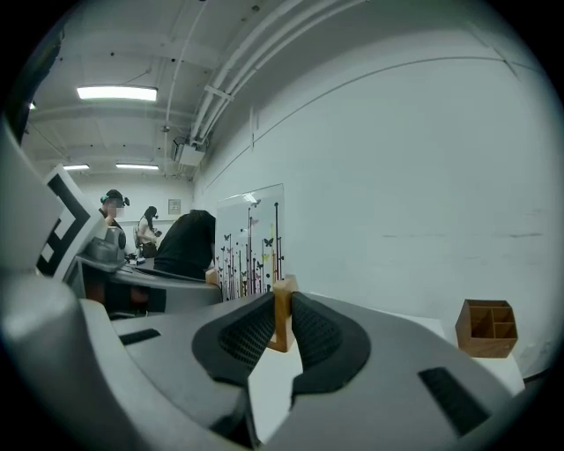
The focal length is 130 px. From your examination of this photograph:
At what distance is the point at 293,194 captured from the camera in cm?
104.7

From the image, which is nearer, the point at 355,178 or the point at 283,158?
the point at 355,178

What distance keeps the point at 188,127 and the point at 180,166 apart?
1.895 metres

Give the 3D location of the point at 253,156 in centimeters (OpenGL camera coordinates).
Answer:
(-34.5, 81.7, -144.9)

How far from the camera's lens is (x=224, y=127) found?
2202 mm

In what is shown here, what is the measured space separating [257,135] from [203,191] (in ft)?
8.776

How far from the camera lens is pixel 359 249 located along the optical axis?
69.6 cm

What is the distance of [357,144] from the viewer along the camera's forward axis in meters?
0.660

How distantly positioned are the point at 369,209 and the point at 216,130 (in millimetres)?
3404

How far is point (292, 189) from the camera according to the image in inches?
41.32

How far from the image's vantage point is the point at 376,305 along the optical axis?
1.978ft

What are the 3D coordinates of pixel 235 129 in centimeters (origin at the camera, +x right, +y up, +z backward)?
(-75.9, 155.1, -182.2)

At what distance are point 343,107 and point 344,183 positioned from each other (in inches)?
21.57

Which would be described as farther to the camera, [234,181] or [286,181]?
[234,181]

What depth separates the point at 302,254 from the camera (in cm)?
99.7

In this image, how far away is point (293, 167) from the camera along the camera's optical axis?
1.031m

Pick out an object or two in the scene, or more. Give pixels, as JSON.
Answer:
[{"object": "panel", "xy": [251, 240]}]

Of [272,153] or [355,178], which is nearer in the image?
[355,178]
